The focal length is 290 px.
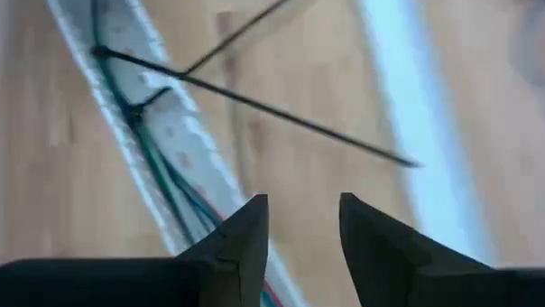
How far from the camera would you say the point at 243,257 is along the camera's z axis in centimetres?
6.1

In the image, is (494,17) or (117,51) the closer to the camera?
(117,51)

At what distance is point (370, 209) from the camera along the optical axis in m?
0.092

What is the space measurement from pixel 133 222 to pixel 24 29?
183mm

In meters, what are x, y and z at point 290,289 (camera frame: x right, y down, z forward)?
(0.013, 0.098, 0.212)

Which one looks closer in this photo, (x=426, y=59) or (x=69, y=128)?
(x=69, y=128)

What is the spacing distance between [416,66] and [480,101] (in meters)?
0.066

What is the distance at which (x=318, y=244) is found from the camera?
0.723 feet

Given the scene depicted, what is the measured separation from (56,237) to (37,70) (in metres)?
0.131

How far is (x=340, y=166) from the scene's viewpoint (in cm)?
23.5

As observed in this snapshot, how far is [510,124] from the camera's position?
256mm

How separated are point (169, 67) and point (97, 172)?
0.099m

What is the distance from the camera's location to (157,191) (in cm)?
21.9

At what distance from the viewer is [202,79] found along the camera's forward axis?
0.794ft

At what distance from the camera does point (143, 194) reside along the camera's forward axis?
0.218m

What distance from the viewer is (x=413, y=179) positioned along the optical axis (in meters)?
0.237

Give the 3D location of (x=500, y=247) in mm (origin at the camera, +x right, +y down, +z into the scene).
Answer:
(183, 76, 231)

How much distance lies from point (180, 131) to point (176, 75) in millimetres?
48

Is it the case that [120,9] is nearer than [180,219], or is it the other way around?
[180,219]

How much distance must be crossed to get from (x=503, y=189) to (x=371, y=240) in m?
0.235

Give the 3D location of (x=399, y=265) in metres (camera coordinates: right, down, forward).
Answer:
(0.028, 0.025, 0.064)
